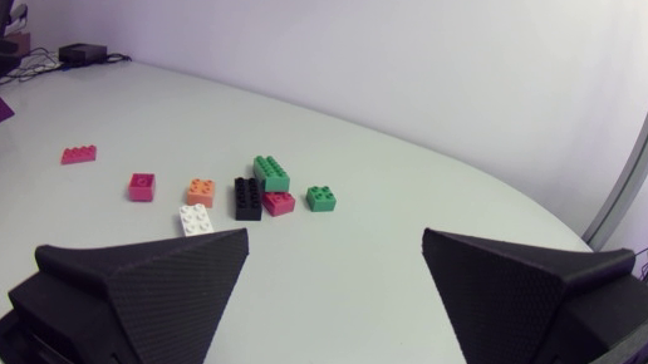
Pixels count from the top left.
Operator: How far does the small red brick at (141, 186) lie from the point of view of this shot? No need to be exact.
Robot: 30 cm.
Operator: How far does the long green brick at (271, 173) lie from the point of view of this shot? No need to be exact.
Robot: 35 cm.
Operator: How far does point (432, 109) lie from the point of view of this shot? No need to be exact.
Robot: 67 cm.
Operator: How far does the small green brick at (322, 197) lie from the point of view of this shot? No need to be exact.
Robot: 38 cm.
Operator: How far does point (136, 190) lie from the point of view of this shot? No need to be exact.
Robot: 30 cm.
